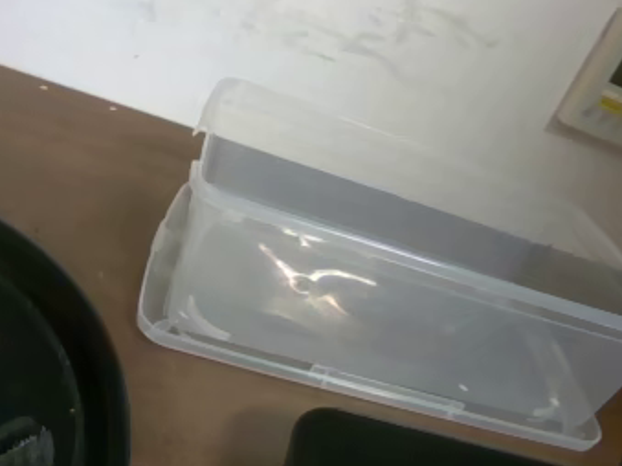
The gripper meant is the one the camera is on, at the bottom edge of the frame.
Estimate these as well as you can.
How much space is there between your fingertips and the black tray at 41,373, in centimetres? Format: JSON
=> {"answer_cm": 24.0}
